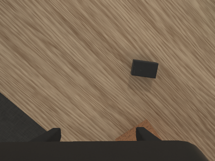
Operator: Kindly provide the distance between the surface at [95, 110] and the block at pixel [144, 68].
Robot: 13.4 cm
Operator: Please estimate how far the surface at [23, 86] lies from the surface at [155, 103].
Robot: 27.5 cm
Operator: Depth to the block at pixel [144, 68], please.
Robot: 33.5 cm
